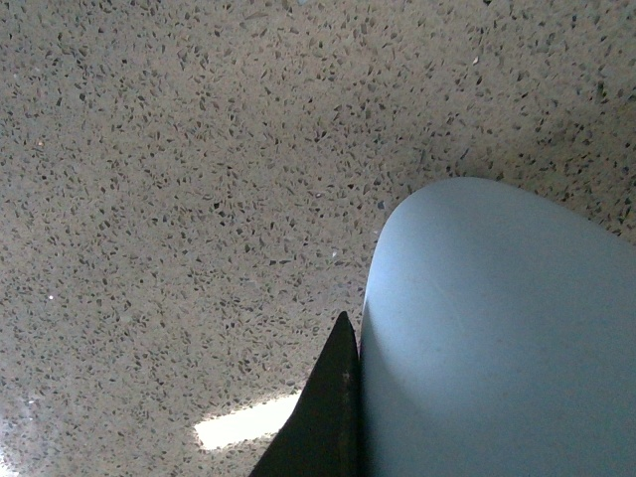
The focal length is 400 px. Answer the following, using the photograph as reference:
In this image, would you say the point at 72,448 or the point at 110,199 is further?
the point at 72,448

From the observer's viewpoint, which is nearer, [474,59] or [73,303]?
[474,59]

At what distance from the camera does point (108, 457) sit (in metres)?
0.20

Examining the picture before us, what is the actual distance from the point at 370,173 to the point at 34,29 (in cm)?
14.7

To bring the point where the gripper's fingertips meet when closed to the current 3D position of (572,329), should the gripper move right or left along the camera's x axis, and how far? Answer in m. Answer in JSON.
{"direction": "right", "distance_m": 0.034}

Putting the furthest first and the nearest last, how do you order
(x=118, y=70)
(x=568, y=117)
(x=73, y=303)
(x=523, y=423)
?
(x=73, y=303)
(x=118, y=70)
(x=568, y=117)
(x=523, y=423)

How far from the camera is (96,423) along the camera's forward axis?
193 mm

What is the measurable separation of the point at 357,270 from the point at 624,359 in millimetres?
104

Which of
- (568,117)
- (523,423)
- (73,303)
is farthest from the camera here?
(73,303)

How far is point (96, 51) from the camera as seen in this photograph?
156 millimetres

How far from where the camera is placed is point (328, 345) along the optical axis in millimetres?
84

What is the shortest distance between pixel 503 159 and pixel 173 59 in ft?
0.43

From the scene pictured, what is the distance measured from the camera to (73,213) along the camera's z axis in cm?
17.2

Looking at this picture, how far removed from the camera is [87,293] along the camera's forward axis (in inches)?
7.03

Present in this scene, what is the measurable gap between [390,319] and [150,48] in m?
0.14

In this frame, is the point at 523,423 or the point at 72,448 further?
the point at 72,448

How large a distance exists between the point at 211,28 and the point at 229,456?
7.31 inches

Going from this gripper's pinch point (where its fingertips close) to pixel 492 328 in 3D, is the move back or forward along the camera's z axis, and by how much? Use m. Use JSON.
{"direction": "back", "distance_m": 0.032}

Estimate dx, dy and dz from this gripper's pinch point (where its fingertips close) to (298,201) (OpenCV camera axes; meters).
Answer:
(-0.016, -0.038, 0.055)

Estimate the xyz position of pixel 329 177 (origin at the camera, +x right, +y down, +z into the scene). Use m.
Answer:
(0.005, -0.026, 0.153)

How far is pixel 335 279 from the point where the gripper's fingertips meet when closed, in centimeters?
5.9

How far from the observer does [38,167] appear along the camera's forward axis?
0.558 feet

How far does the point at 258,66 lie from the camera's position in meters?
0.15

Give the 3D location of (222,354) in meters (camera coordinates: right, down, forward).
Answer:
(-0.042, 0.049, 0.175)

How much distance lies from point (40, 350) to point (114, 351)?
40 mm

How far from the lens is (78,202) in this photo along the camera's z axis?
0.17 meters

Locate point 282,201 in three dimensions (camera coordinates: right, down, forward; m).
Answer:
(-0.014, -0.017, 0.157)
